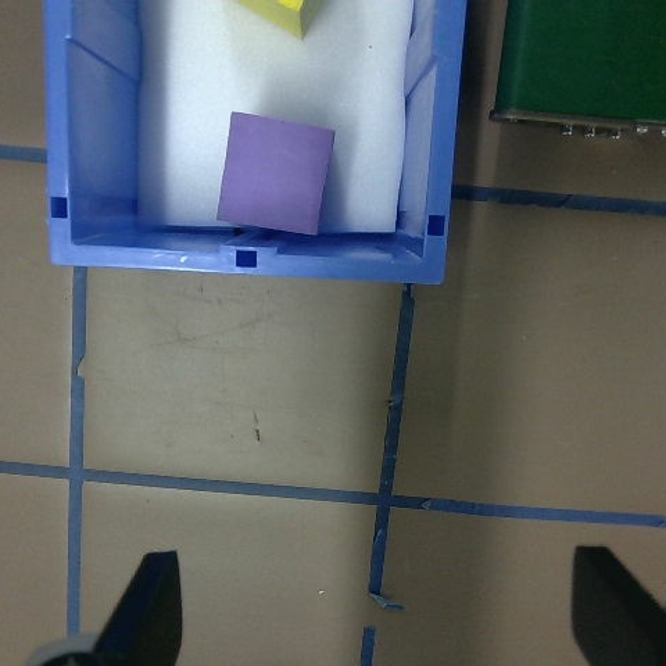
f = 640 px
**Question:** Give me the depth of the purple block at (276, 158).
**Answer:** Roughly 36.4 centimetres

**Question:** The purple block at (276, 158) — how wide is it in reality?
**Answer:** Roughly 5.8 centimetres

